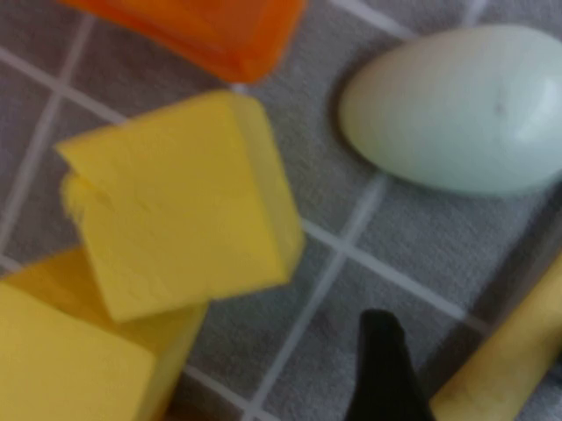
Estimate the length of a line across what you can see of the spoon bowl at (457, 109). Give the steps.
Physical size: about 3.6 cm
Edge pixels: (449, 31), (449, 191)
Apparent size = 191 - 31 = 160 px
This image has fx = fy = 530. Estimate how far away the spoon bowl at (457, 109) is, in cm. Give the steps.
Depth = focal length * physical size / apparent size = 530 * 3.6 / 160 = 11.9 cm
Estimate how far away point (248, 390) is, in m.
0.151
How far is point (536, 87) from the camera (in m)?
0.110
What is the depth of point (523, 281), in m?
0.131
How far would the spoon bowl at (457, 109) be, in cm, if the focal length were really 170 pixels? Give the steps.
Depth = focal length * physical size / apparent size = 170 * 3.6 / 160 = 3.8 cm
